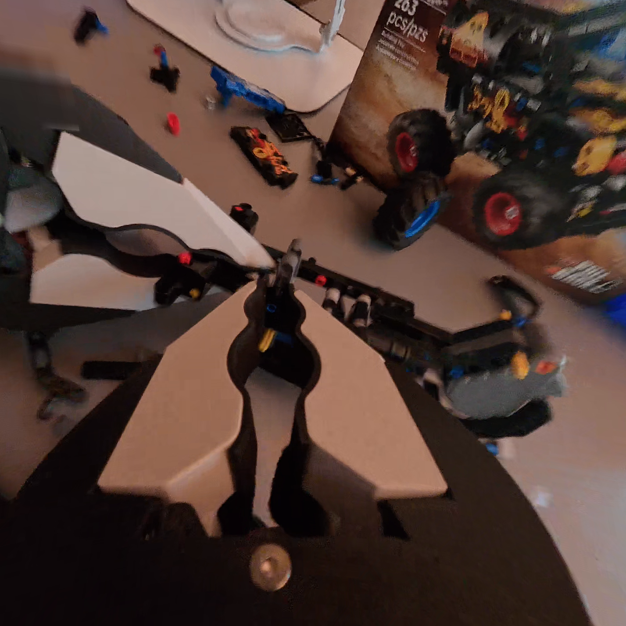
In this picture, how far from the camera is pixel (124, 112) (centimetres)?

26.5 cm or so.

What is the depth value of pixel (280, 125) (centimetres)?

Roughly 31.5 cm from the viewpoint.

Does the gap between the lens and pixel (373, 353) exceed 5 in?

no

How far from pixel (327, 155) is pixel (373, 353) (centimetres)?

My estimate is 25.0 cm.

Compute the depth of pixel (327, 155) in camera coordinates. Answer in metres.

Roughly 0.303 m from the viewpoint.

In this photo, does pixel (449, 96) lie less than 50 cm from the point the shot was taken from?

yes

